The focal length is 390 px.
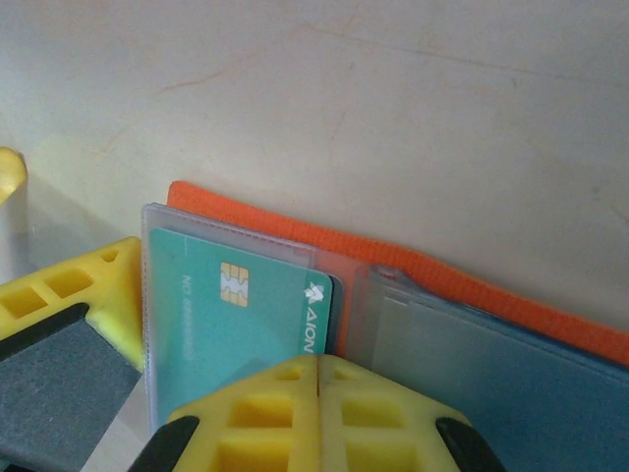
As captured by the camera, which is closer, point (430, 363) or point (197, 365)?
point (430, 363)

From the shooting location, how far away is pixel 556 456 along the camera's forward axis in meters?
0.069

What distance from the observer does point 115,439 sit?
19.6cm

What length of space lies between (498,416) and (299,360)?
4.1 centimetres

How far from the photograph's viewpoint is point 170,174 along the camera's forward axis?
4.66 inches

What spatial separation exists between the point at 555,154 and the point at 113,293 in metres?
0.108

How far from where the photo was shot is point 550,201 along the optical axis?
65 millimetres

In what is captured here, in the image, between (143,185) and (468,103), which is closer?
(468,103)

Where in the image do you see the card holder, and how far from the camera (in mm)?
(423,329), 77 mm

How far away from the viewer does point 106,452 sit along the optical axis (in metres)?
0.209

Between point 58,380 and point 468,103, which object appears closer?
point 468,103

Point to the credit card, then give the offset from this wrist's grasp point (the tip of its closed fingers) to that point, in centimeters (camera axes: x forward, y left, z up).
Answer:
(236, 316), offset (0.4, 2.1, 1.3)

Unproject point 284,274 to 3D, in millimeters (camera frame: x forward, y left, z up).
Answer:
(89, 6, -9)

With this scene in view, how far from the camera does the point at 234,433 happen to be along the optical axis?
0.060 m

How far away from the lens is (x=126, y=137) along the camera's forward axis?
12.6cm

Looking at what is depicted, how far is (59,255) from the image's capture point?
7.03 inches

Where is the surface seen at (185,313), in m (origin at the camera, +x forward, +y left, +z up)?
(0.106, 0.035, -0.021)

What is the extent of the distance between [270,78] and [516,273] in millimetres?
67

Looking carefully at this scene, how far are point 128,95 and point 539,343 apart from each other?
12.8cm
